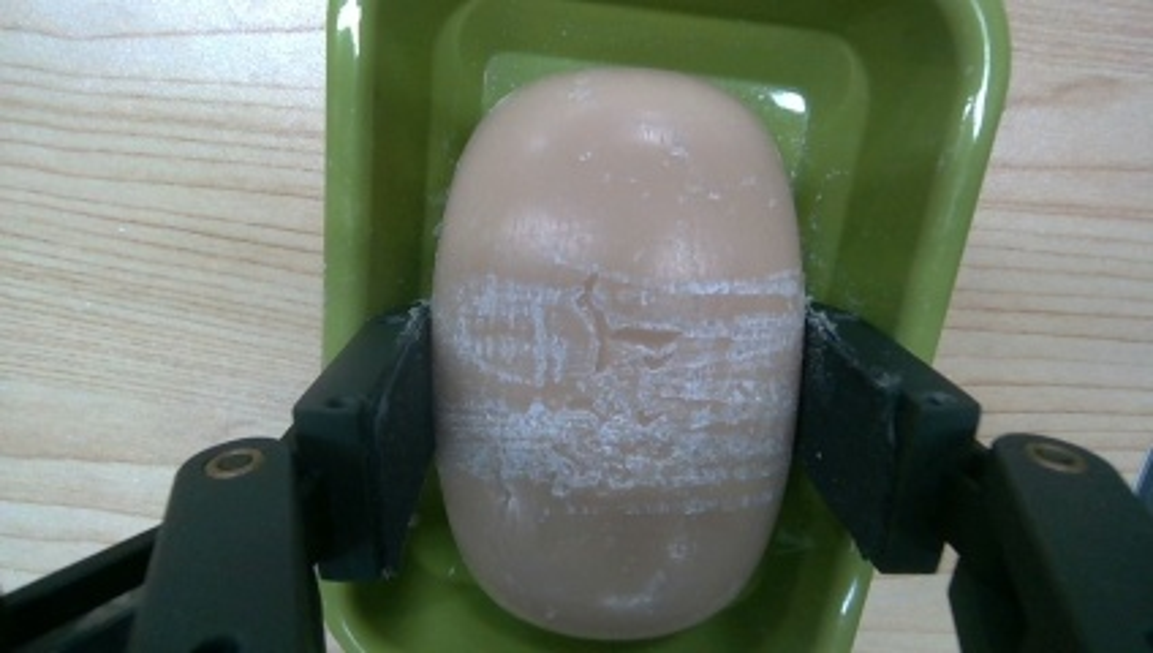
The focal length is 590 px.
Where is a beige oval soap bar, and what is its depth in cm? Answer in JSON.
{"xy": [618, 289], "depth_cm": 7.1}
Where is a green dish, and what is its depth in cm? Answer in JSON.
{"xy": [871, 77], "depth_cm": 10.1}
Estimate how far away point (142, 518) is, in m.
0.14
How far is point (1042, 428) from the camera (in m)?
0.13
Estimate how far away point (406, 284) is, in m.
0.09
